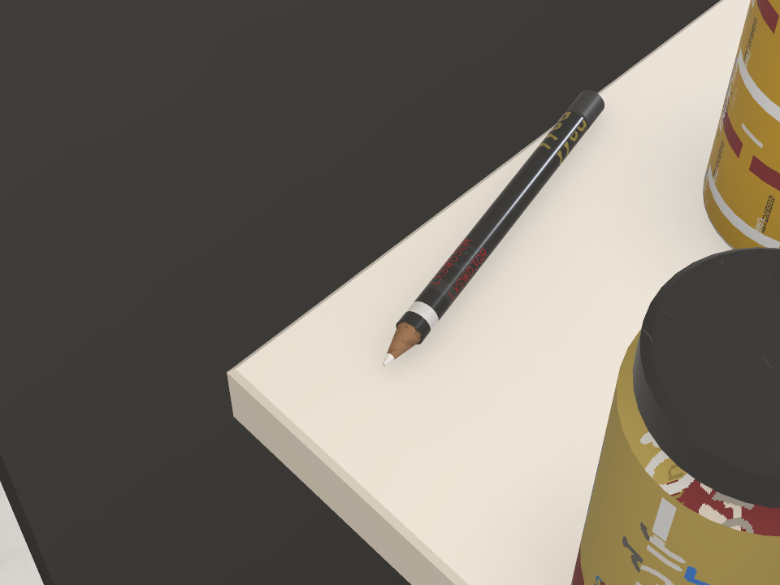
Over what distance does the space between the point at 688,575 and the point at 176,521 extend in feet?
2.294

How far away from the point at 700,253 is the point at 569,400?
0.244 ft

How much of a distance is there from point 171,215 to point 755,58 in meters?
0.406

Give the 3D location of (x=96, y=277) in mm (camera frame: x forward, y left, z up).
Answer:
(754, 150, 8)

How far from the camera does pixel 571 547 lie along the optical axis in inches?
16.59

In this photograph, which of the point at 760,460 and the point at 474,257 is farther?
the point at 474,257

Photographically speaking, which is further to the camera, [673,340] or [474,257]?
[474,257]

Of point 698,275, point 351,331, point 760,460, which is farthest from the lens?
point 351,331

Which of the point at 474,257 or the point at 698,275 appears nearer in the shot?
the point at 698,275

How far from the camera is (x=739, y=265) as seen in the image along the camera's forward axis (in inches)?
12.31

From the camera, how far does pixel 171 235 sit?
0.779 m

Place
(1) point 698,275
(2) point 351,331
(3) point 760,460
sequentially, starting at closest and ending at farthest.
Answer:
(3) point 760,460, (1) point 698,275, (2) point 351,331

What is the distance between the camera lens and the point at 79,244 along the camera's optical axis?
72.8 centimetres

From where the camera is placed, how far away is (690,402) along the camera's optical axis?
0.292m

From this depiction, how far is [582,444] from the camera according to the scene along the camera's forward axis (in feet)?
1.449

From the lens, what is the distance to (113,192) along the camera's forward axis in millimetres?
723

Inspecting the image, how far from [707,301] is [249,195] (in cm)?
52.6

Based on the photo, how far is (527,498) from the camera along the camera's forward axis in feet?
1.413

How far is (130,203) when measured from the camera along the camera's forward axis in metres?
0.738

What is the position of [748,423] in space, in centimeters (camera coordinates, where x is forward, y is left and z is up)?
(28.9, -7.0, -2.6)

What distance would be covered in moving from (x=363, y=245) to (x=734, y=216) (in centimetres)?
48.4

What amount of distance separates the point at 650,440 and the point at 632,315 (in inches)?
6.58

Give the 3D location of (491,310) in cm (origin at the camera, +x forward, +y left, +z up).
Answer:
(47.1, -3.2, -0.6)
